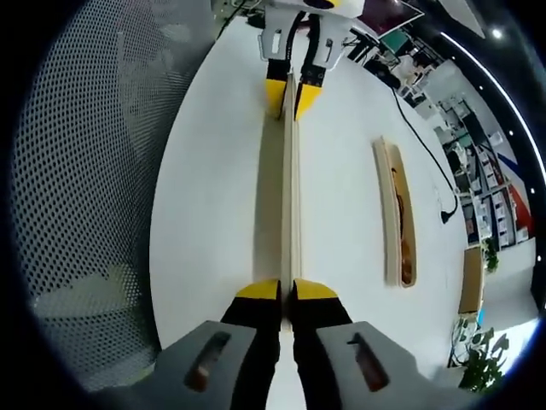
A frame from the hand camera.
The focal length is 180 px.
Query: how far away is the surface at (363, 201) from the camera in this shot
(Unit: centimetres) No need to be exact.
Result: 21 centimetres
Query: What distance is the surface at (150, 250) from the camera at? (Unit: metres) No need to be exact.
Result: 0.10 metres
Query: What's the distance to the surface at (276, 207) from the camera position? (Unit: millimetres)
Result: 158 millimetres
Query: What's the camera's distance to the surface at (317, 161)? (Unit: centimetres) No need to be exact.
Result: 20 centimetres
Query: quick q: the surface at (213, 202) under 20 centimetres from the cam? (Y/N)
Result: Y
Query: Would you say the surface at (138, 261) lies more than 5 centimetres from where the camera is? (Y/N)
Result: Y
